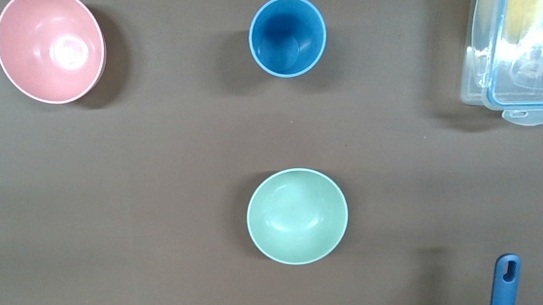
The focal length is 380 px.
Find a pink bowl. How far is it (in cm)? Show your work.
Pixel: (50, 43)
Opposite edges: (12, 82), (87, 8)
Apparent size = √((87 - 12)² + (82 - 8)²) = 105 px
True size ≈ 13.5 cm
Distance from the camera = focal length × true size / apparent size = 380 × 13.5 / 105 = 48.9 cm
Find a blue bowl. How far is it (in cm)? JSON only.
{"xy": [287, 29], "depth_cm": 48.6}
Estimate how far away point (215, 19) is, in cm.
50.2
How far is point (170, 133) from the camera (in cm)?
53.8
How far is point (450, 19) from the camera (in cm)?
49.5
